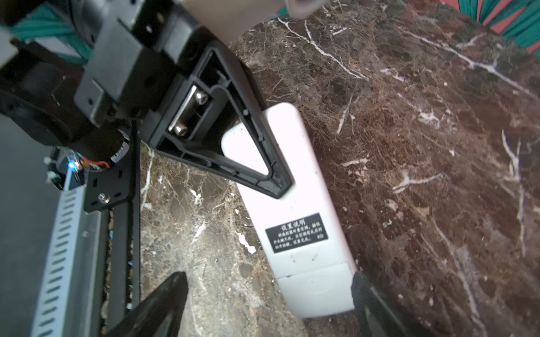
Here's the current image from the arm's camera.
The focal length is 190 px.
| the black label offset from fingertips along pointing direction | 2.9 centimetres. |
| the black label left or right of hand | Right. |
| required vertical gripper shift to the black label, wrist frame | Up: 0.3 centimetres. |
